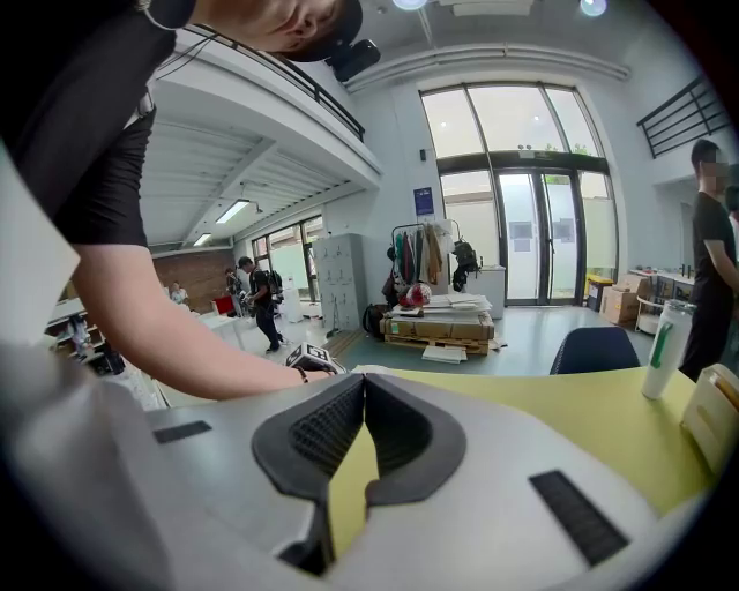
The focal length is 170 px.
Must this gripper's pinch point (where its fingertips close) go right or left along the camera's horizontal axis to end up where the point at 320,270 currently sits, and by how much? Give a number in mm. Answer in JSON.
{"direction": "left", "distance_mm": 887}

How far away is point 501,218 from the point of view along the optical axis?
91.32 inches

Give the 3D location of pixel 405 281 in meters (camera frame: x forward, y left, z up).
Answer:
(2.487, -0.566, 0.149)

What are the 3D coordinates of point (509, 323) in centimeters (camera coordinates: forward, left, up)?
(202.7, -200.1, -45.5)

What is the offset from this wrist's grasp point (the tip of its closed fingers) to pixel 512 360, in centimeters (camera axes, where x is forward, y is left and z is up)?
(124.7, -142.8, -62.7)

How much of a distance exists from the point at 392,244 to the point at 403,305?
1329mm

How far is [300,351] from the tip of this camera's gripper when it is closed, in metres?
0.27

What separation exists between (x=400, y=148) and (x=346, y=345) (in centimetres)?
338.0

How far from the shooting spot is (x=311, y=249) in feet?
13.98

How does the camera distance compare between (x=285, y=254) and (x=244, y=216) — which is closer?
(x=244, y=216)

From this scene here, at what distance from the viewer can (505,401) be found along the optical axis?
307 millimetres

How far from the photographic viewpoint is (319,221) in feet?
12.84

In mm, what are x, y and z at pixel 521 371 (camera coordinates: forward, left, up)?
(1189, -1392, -720)

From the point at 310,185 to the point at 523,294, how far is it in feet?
14.07

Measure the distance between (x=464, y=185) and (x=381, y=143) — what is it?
65.36 inches

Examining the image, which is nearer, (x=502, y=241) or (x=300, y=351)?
(x=300, y=351)

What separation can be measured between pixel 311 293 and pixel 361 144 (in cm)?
355.1

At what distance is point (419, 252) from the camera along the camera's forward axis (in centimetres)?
235.4

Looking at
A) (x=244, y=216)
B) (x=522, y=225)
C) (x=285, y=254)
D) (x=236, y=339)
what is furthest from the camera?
(x=285, y=254)

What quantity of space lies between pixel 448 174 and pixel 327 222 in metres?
2.52

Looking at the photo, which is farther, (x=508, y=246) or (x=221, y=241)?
(x=221, y=241)

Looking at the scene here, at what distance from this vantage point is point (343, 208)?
3.27 meters

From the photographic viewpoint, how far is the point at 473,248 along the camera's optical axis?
8.729 feet

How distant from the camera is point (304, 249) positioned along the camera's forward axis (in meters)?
4.29

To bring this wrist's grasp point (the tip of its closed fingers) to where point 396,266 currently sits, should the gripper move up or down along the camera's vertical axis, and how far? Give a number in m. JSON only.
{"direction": "up", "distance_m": 0.435}

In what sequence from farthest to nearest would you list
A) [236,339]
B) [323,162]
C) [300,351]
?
[236,339] > [323,162] > [300,351]

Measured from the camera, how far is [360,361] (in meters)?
1.81
